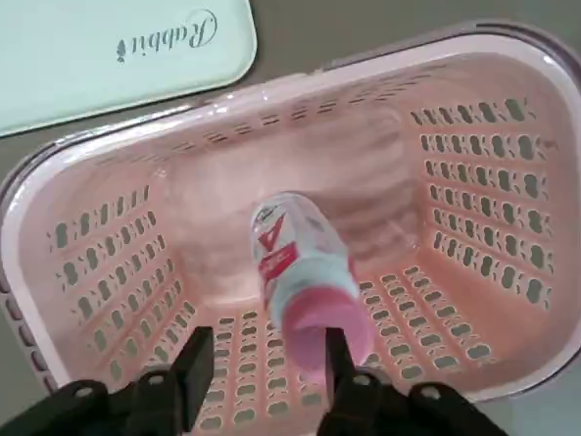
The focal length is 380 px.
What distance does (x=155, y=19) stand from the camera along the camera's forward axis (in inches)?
12.10

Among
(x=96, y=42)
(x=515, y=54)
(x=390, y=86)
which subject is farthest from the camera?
(x=96, y=42)

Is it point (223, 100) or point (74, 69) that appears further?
point (74, 69)

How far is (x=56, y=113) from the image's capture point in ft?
1.050

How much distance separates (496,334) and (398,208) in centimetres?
14.5

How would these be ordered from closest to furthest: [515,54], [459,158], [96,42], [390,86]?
[515,54] → [390,86] → [459,158] → [96,42]

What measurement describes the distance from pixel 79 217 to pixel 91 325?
0.063 meters

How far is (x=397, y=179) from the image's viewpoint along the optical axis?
0.349 meters

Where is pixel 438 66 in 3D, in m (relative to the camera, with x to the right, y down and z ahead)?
(0.070, -0.072, 0.179)

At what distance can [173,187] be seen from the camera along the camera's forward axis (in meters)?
0.339

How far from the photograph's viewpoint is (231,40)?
0.314m

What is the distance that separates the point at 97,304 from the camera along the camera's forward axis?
0.748 feet

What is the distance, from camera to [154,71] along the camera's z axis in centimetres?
31.6

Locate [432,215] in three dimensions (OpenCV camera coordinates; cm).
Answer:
(12.8, -0.3, 34.1)

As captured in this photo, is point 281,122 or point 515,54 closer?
point 515,54

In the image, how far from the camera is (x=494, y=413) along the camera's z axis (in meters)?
0.421

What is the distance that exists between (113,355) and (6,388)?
0.249m

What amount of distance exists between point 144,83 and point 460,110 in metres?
0.248

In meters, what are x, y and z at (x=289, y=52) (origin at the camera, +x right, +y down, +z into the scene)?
(-0.001, -0.141, 0.323)

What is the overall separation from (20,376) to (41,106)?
268mm

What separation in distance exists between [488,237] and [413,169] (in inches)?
4.05

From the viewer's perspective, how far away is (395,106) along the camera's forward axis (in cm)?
32.3

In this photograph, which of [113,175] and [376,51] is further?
[113,175]
